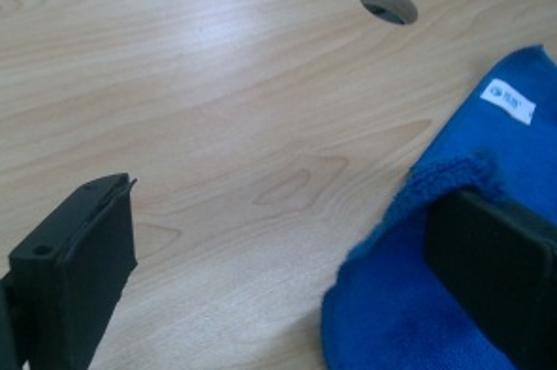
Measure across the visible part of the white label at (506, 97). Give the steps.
Real size ≈ 3.2 cm
Edge pixels: (488, 86), (531, 113)
Apparent size = √((531 − 488)² + (113 − 86)²) = 51 px
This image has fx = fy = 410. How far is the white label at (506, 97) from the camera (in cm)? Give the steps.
Distance from the camera = focal length × real size / apparent size = 410 × 3.2 / 51 = 25.7 cm
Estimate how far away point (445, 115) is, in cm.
25.6
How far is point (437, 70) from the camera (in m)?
0.282
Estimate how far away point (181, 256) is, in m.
0.172
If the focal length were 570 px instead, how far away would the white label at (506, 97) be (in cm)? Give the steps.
Distance from the camera = focal length × real size / apparent size = 570 × 3.2 / 51 = 35.8 cm
